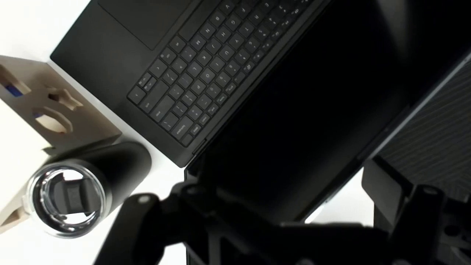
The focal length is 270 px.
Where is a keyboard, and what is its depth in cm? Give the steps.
Location: (231, 31)
Edges: (186, 21), (249, 74)
Span in the image = sqrt((249 - 186)^2 + (74 - 21)^2) = 82 px
Real span ≈ 10.1 cm
Depth = focal length * real span / span in the image = 270 * 10.1 / 82 = 33.3 cm
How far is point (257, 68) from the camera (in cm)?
33.6
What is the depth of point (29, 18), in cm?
35.3
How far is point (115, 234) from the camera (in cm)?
8.9
